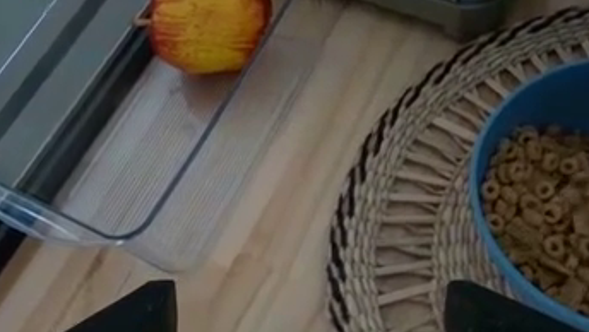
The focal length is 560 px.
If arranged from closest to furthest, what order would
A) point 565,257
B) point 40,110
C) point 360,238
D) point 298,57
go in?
point 565,257 → point 360,238 → point 40,110 → point 298,57

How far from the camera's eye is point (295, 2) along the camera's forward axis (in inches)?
18.05

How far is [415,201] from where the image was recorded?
352mm

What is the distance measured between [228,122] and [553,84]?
216mm

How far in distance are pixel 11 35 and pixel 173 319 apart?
1975mm

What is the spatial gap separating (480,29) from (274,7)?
0.159 metres

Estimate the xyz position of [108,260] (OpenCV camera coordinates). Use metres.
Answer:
(-0.129, 0.066, 0.374)

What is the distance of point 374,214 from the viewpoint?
0.352 meters

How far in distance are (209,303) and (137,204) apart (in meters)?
0.094

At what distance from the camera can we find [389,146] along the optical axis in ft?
1.230

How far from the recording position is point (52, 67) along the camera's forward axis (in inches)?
15.21

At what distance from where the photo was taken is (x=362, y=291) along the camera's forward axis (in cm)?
32.9

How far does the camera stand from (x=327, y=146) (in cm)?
38.8

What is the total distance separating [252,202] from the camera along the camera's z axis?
377 millimetres

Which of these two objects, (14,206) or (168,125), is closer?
(14,206)

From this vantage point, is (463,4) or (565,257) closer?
(565,257)

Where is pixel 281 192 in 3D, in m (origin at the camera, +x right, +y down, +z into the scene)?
(-0.009, 0.018, 0.377)

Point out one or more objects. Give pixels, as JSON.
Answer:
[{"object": "clear tray", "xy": [132, 105]}]
